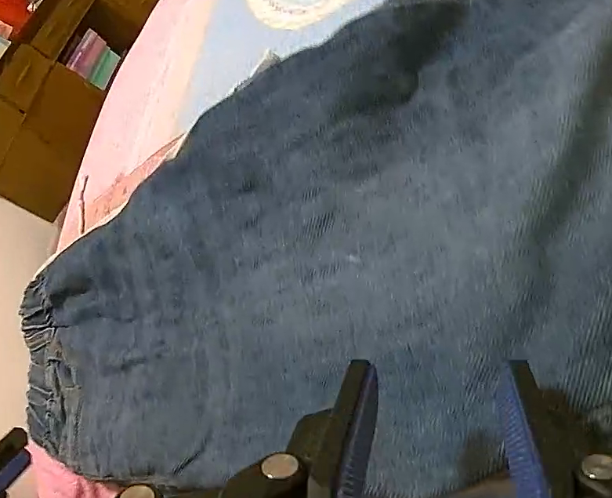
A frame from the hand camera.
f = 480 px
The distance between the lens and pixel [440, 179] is 188 mm.
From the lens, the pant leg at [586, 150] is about 139 mm away.
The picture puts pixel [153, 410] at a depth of 275 mm.
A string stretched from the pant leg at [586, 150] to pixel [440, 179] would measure 63 mm.
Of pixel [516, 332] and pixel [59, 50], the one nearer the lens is pixel [516, 332].
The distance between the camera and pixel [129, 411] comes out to 290 mm.
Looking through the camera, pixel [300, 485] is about 77 mm away.
